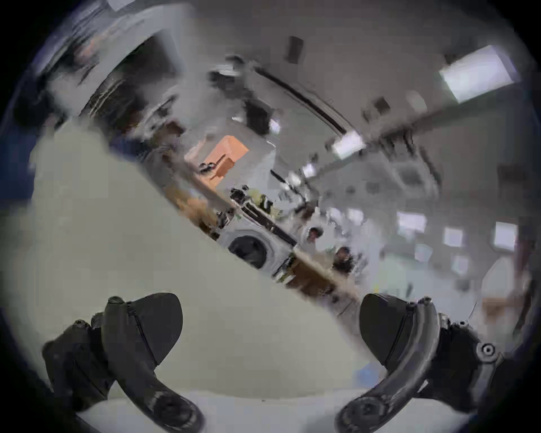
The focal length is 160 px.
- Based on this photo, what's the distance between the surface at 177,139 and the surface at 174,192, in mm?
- About 4497 mm
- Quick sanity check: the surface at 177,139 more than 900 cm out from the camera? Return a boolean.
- False
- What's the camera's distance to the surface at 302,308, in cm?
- About 72.3 cm
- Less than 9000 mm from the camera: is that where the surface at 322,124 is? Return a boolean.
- True
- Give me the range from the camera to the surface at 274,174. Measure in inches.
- About 327.6 in
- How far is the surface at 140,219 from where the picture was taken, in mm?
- About 467 mm
